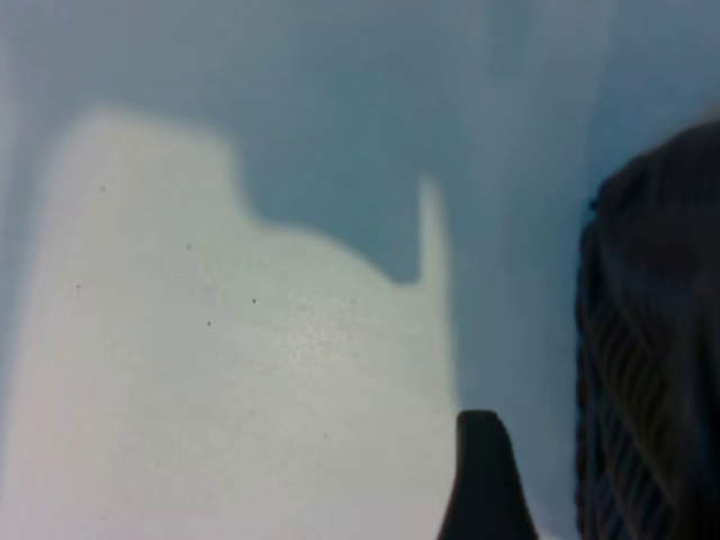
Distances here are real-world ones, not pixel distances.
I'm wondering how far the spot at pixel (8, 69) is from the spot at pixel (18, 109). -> 0.6 cm
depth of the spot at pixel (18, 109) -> 8.6 cm
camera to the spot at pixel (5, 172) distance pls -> 8.9 cm
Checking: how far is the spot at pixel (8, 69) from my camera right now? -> 8.4 cm
